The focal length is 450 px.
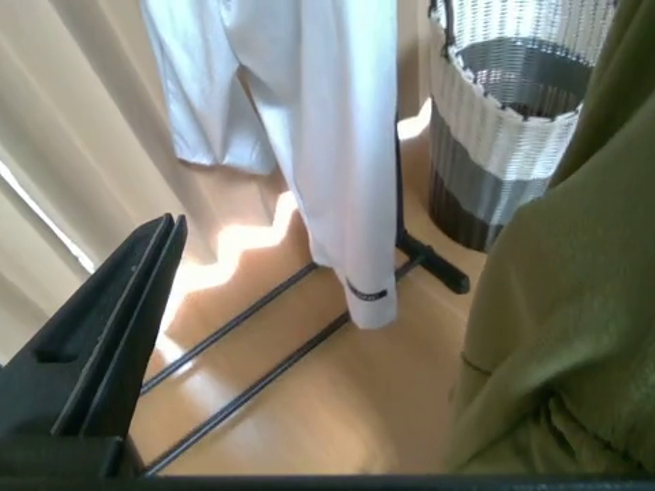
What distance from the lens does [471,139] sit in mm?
807

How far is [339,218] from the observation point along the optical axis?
0.662m

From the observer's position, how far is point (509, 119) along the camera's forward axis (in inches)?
27.31

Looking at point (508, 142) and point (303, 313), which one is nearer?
point (508, 142)

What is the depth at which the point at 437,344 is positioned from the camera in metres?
0.939

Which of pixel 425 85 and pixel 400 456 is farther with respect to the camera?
pixel 425 85

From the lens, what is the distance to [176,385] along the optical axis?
3.067 ft

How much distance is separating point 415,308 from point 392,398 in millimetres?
208

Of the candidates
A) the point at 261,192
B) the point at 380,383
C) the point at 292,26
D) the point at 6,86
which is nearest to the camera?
the point at 292,26

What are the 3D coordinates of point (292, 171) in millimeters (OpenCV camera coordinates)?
(-55, -118, 712)

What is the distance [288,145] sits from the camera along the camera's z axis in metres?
0.689

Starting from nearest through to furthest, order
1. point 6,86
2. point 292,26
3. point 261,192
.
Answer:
point 292,26, point 6,86, point 261,192

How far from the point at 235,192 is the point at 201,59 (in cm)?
48.6

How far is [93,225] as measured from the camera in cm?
90.6

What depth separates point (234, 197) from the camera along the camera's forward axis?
1096 millimetres

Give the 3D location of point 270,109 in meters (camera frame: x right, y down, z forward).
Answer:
(-0.083, -0.198, 0.656)

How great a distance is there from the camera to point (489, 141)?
76.8 cm

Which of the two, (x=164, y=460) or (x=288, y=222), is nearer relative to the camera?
(x=164, y=460)

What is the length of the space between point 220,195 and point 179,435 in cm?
53.1

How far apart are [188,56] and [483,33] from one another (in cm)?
67.8

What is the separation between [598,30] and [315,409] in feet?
3.094

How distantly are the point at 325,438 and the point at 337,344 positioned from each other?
19.3 cm

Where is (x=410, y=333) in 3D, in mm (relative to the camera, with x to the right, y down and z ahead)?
(175, 187, 961)
